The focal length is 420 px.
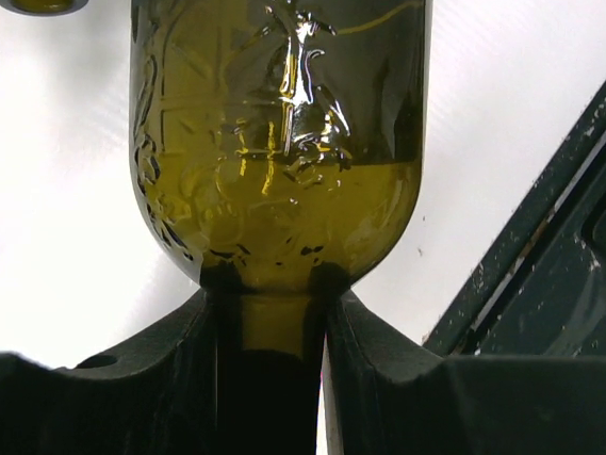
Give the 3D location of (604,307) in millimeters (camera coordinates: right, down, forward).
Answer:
(196, 52, 271)

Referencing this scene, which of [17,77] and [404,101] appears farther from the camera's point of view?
[17,77]

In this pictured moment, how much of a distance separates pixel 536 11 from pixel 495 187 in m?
0.098

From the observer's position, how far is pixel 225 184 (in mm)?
88

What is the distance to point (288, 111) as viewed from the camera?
0.280 ft

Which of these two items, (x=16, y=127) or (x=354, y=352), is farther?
(x=16, y=127)

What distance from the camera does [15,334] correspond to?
20.4cm

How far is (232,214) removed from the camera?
89 mm

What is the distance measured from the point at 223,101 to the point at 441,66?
178 millimetres

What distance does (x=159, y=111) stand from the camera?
0.090 m

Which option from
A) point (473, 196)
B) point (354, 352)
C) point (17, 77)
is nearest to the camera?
point (354, 352)

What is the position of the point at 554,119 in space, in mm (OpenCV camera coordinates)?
(147, -63, 244)

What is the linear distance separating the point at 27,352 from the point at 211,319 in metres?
0.160

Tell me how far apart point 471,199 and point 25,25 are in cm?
24.1

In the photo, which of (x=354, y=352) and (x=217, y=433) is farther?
(x=217, y=433)

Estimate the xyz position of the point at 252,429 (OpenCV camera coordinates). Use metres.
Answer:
(-0.013, 0.051, 0.103)

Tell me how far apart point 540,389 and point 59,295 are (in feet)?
0.734

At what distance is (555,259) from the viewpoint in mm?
262

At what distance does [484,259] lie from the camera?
0.824 feet

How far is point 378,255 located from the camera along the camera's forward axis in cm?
10.4

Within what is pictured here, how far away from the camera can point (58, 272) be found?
0.668 ft

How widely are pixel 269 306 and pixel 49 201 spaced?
154 millimetres

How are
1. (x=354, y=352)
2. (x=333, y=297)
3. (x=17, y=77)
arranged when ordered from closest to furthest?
(x=354, y=352) < (x=333, y=297) < (x=17, y=77)
